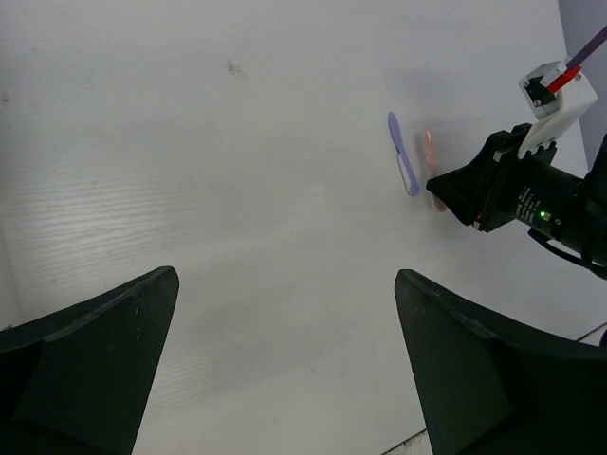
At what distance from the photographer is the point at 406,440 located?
430mm

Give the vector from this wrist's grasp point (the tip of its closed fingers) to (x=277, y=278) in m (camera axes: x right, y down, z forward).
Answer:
(-0.017, 0.028, 0.220)

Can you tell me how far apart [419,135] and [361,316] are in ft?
0.781

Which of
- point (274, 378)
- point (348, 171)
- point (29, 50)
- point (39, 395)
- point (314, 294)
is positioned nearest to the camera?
point (39, 395)

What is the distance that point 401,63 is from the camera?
46.2 cm

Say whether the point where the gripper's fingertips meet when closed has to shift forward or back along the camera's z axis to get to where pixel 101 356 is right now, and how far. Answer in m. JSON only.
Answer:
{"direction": "back", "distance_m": 0.055}

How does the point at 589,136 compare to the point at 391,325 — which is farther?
the point at 589,136

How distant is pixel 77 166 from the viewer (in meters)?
0.299

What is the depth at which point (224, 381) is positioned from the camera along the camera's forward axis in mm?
340

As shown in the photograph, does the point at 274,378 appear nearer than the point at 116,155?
No

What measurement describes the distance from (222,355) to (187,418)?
0.196ft

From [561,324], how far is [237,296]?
52.7cm

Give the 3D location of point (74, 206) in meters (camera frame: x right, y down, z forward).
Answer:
(-0.182, -0.022, 0.296)

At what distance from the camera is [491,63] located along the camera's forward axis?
1.777 feet

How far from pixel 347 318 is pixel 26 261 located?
0.297 m

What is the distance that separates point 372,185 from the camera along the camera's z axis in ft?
1.408

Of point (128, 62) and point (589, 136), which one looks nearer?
point (128, 62)

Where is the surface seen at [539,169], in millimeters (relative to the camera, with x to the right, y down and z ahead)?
(213, -57, 326)

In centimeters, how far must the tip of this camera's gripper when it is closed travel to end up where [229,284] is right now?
21.0

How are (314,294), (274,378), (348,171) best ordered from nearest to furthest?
(274,378) → (314,294) → (348,171)

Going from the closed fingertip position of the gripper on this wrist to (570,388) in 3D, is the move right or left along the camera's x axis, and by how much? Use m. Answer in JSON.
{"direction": "right", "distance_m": 0.046}

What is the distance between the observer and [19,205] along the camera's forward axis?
0.280 metres

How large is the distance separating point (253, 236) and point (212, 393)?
149mm

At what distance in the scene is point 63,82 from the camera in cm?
29.8

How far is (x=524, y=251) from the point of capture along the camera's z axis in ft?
1.792

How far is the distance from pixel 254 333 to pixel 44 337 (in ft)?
0.945

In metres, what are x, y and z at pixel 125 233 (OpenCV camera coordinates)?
(-0.147, 0.000, 0.312)
